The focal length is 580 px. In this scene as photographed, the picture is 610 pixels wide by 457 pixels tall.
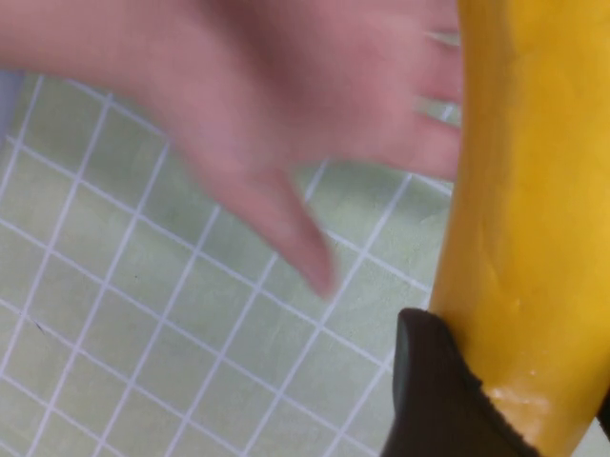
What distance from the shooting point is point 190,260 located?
1.084 feet

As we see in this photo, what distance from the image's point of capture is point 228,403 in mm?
343

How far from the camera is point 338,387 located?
322 millimetres

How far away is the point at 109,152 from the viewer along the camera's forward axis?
330 mm

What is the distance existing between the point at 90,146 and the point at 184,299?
103 mm

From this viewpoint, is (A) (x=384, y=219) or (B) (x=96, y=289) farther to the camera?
(B) (x=96, y=289)

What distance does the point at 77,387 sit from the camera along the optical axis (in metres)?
0.37

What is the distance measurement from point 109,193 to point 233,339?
4.35 inches

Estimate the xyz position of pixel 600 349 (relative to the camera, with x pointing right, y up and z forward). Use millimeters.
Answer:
(47, -17, 92)

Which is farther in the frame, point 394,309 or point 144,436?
point 144,436

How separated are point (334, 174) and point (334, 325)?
82 millimetres

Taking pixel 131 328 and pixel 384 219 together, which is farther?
pixel 131 328

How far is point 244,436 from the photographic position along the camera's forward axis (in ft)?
1.13

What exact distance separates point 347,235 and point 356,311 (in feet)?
0.14

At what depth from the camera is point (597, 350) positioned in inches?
3.63

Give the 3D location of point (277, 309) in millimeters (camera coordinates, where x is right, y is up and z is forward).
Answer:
(-13, -38, 322)

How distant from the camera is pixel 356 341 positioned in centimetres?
31.3

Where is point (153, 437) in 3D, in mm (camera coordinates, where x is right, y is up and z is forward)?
(-92, -122, 362)

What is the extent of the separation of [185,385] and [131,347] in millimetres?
41

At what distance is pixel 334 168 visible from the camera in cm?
29.9

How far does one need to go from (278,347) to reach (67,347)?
0.457ft
